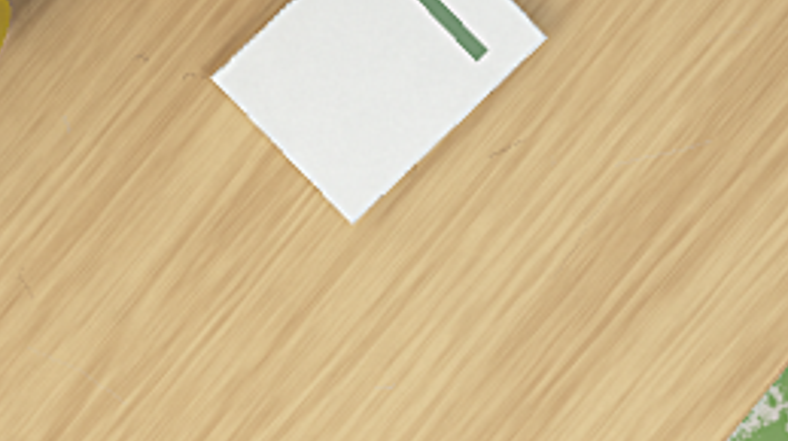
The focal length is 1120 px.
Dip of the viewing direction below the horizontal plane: 89°
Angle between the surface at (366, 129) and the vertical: 90°
